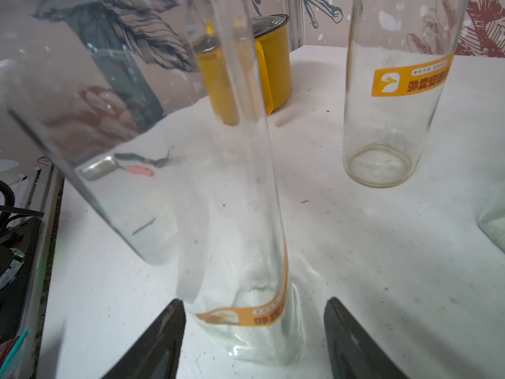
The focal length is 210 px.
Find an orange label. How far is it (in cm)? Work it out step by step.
Position in the image: (411, 79)
Edges: (411, 66), (416, 93)
Span in pixels = √((416 - 411)² + (93 - 66)²) = 27 px
Actual span ≈ 1.9 cm
Distance from the camera = focal length × actual span / span in pixels = 210 × 1.9 / 27 = 14.8 cm
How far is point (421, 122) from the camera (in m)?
0.179
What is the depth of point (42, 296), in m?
0.246
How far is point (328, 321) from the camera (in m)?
0.092
